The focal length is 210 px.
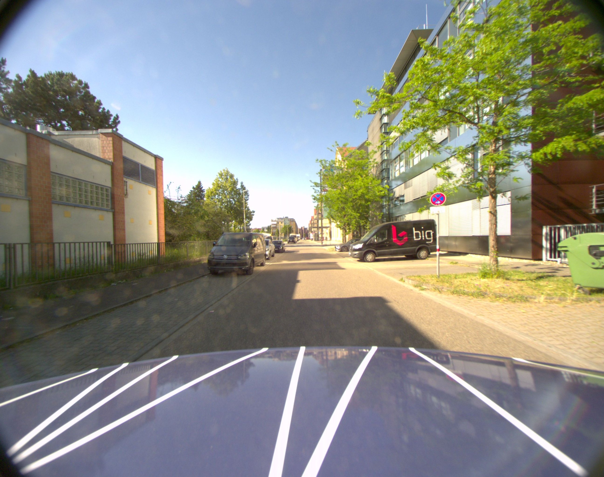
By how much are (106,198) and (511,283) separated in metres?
15.4

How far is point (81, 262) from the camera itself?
23.2 ft

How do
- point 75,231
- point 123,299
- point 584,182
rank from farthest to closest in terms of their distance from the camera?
1. point 584,182
2. point 75,231
3. point 123,299

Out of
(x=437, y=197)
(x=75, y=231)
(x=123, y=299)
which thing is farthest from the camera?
(x=75, y=231)

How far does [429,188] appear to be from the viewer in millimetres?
17415

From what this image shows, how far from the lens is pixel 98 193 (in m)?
8.66

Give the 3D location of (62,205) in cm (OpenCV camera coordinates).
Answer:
(-831, -121, 733)

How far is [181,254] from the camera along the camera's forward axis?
1178cm

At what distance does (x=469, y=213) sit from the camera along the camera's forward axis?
13.3 metres

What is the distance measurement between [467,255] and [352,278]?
964 cm

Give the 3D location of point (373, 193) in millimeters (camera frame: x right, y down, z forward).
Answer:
(8992, -6063, 27018)

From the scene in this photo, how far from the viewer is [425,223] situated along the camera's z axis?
511 inches

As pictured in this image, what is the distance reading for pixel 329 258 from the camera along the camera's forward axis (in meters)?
17.3

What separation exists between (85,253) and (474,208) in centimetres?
1941

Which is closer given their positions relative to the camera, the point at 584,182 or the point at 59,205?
the point at 59,205

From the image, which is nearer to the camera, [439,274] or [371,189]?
[439,274]

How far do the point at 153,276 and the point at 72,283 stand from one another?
3141 millimetres

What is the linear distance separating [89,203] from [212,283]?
18.7 ft

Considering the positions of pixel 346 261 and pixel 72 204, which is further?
pixel 346 261

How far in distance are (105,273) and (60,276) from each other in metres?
1.49

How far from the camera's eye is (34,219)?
6452mm

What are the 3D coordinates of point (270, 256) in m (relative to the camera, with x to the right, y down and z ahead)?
(-2.55, 1.22, 16.40)

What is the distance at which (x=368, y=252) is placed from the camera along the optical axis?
43.7 ft
